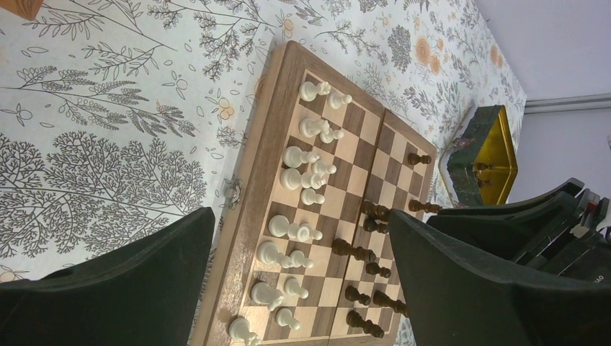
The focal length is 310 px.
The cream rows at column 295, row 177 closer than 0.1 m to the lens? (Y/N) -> N
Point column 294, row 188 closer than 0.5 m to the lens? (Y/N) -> Y
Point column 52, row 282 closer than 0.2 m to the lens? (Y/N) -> Y
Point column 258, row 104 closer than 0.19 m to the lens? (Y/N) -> N
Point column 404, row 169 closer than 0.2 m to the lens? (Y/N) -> N
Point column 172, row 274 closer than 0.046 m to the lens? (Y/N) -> N
